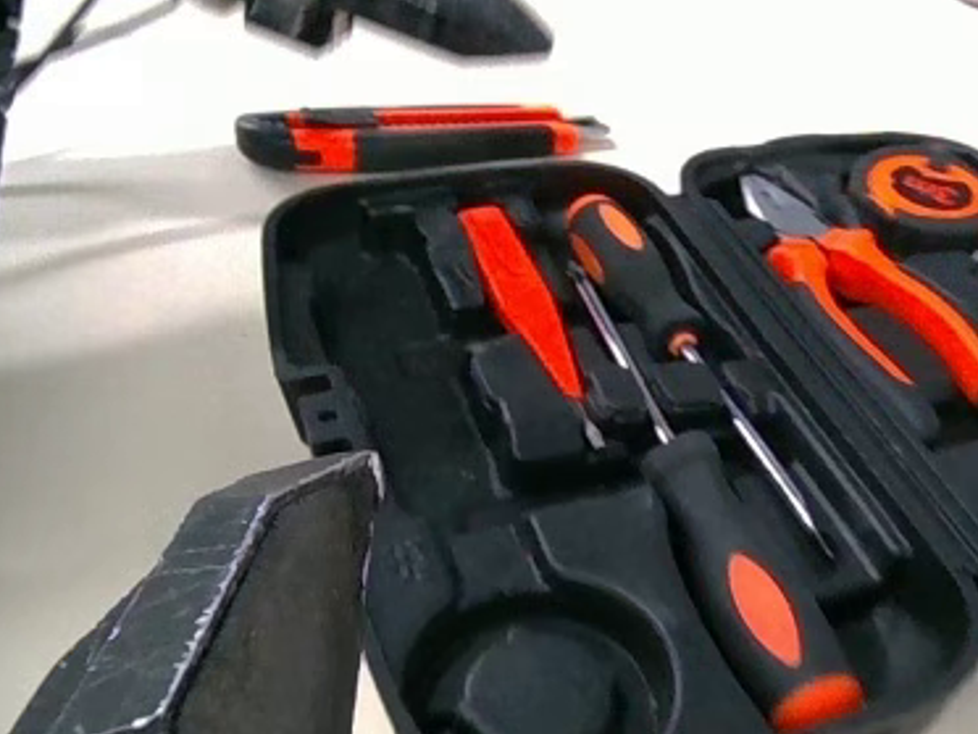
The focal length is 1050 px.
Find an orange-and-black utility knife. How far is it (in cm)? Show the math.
Position in the image: (424, 140)
Edges: (238, 144), (606, 135)
Span in the image = sqrt((606 - 238)^2 + (144 - 135)^2) = 368 px
Physical span: about 15.3 cm
Depth = focal length * physical span / span in the image = 1050 * 15.3 / 368 = 43.7 cm
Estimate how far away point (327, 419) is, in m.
0.27
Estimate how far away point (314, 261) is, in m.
0.34
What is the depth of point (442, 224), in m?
0.35
